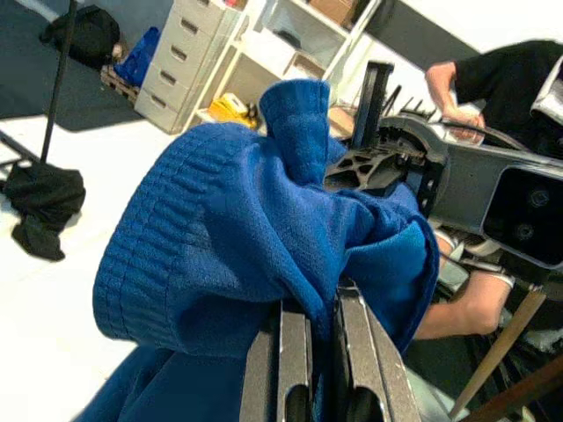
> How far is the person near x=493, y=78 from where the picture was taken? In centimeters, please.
Depth: 102.4 cm.
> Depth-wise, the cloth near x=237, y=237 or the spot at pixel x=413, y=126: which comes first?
The cloth near x=237, y=237 is closer to the camera.
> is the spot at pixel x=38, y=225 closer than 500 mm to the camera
Nope
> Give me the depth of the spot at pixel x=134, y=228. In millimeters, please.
It's about 103 mm away.
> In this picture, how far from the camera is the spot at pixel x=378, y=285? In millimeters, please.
The depth is 107 mm.
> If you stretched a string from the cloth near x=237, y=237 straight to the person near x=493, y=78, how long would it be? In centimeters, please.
Just about 118.5 cm.
